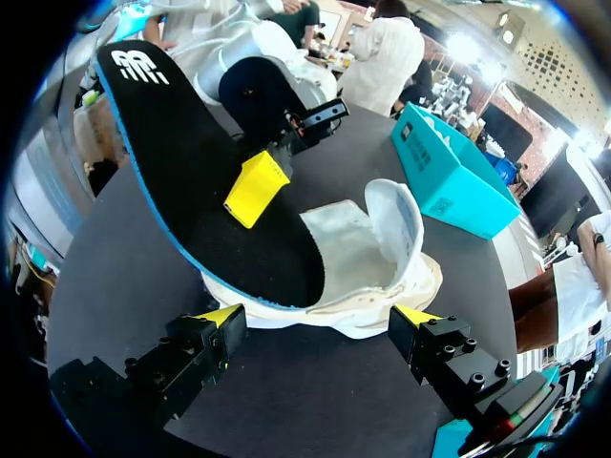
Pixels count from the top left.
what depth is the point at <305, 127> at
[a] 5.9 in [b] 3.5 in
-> [a] 5.9 in
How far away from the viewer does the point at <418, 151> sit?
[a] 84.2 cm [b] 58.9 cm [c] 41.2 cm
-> [c] 41.2 cm
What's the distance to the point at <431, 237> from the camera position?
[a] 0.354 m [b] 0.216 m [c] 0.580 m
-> [a] 0.354 m
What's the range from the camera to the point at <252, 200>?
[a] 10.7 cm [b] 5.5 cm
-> [a] 10.7 cm
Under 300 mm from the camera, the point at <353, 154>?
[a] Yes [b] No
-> [b] No
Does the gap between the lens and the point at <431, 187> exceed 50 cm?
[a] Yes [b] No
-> [b] No
